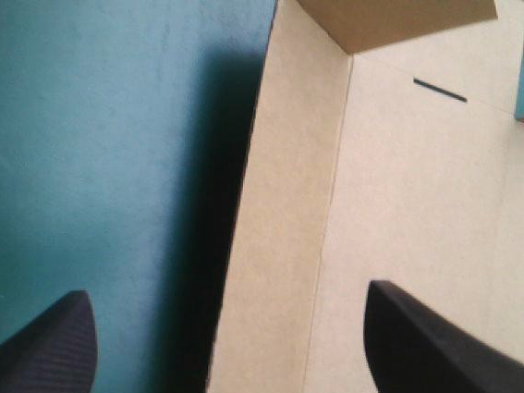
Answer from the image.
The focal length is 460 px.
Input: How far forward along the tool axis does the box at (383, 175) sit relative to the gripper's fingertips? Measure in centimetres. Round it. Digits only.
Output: 21
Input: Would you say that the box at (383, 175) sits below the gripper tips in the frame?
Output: No
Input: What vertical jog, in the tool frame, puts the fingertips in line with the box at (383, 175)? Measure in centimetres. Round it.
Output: 3 down
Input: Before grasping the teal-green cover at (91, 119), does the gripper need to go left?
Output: Yes
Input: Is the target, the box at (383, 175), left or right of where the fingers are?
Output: right
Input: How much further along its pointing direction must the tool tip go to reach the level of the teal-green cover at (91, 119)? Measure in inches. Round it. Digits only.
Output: 6
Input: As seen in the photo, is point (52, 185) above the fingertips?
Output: Yes
